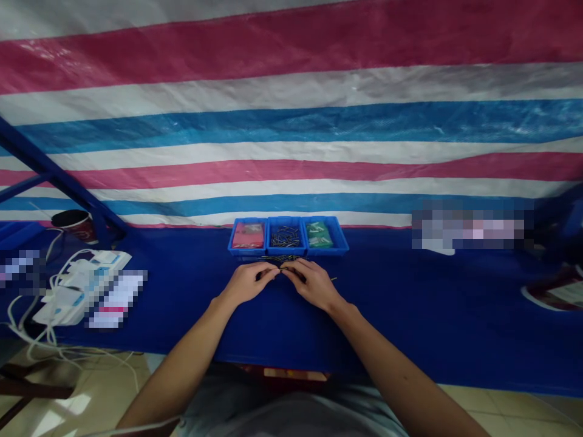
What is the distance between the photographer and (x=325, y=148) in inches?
16.28

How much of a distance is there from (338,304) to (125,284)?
48.4cm

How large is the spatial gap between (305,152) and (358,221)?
319 mm

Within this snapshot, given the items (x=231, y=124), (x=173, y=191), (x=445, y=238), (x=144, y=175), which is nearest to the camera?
(x=231, y=124)

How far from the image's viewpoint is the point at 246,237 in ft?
1.610

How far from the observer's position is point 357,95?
328 mm

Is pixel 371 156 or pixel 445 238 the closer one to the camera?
pixel 371 156

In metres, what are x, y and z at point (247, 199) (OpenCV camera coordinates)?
(-0.129, -0.074, 0.534)

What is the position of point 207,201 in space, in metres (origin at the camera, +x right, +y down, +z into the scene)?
(-0.242, -0.066, 0.510)

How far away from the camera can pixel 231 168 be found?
45.3cm

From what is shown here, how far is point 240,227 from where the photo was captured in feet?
1.711

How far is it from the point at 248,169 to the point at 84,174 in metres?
0.408

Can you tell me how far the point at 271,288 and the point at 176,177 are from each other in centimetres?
41.5

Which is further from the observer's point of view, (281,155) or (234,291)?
(281,155)

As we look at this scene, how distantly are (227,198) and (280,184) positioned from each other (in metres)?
0.161

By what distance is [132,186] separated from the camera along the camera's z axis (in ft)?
1.382

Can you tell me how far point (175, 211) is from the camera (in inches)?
19.64

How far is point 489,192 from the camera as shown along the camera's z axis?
21.26 inches

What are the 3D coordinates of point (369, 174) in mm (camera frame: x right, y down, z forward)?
(171, -132, 476)

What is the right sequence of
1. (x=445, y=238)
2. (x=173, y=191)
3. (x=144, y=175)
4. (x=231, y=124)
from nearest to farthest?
(x=231, y=124), (x=144, y=175), (x=173, y=191), (x=445, y=238)

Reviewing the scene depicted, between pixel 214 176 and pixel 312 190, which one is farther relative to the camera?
pixel 312 190

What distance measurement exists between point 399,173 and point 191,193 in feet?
1.660

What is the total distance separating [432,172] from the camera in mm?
494
